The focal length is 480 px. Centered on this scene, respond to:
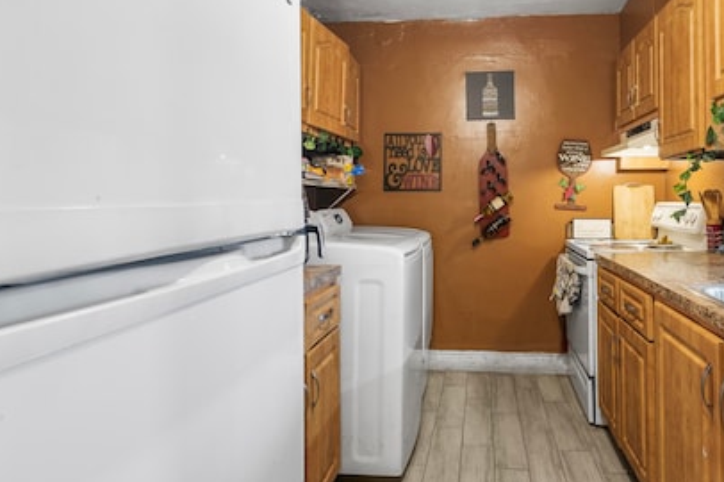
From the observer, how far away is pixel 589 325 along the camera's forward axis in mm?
2405

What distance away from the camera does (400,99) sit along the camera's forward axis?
335 centimetres

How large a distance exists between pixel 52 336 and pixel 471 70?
10.5 ft

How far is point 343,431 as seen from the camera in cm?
216

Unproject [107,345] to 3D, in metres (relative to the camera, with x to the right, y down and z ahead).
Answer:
(-0.25, 0.10, 0.55)

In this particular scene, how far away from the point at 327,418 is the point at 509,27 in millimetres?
2716

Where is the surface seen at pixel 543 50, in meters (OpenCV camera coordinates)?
(1.27, -1.33, 3.07)

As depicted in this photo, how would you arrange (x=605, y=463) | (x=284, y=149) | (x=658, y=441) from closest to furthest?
1. (x=284, y=149)
2. (x=658, y=441)
3. (x=605, y=463)

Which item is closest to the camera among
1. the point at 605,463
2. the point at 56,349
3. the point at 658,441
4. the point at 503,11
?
the point at 56,349

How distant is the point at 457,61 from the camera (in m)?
3.22

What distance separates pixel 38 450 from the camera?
1.61 ft

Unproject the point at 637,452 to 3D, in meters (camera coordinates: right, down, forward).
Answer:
(1.07, 0.81, 1.79)

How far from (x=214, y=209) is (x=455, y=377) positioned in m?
2.80

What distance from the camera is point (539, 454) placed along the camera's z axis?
2.23 metres

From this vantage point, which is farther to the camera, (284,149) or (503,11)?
(503,11)

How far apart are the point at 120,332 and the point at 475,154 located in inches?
117

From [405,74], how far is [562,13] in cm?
118

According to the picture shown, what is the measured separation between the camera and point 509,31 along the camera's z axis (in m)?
3.11

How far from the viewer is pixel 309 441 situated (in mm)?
1713

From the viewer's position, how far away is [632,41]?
2.52m

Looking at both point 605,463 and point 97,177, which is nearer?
point 97,177

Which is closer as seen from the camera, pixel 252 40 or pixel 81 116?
pixel 81 116

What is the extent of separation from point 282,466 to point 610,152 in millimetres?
2698
